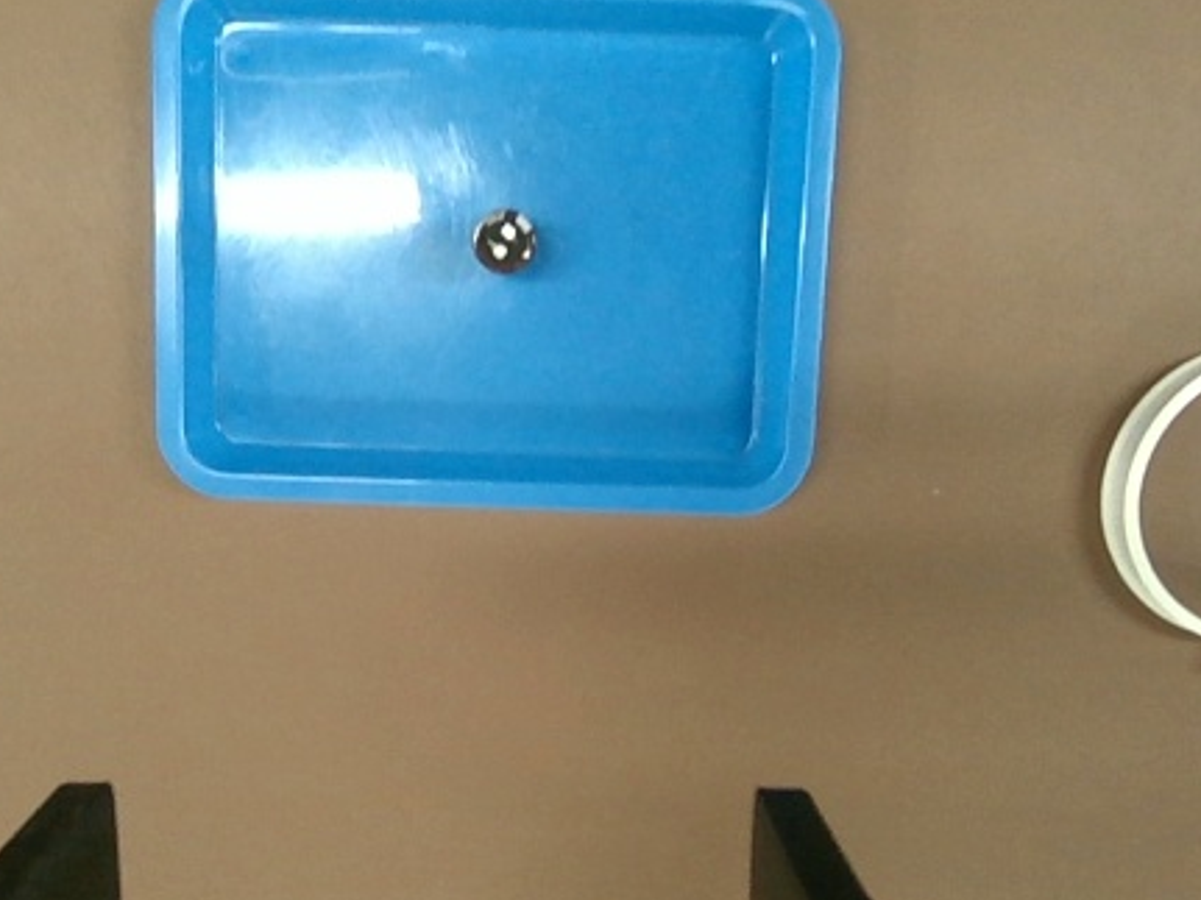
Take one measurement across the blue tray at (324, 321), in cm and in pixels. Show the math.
Real size ≈ 33.6 cm
Edge pixels: (155, 224), (829, 248)
Size in the image = √((829 - 155)² + (248 - 224)²) = 674 px
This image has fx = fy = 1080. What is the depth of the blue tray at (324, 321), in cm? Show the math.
Depth = focal length · real size / size in the image = 1080 · 33.6 / 674 = 53.8 cm
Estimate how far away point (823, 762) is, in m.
0.604
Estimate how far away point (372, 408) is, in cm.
57.2
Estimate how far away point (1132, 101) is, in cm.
55.1
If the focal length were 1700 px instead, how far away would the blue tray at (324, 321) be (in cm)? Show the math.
Depth = focal length · real size / size in the image = 1700 · 33.6 / 674 = 84.7 cm
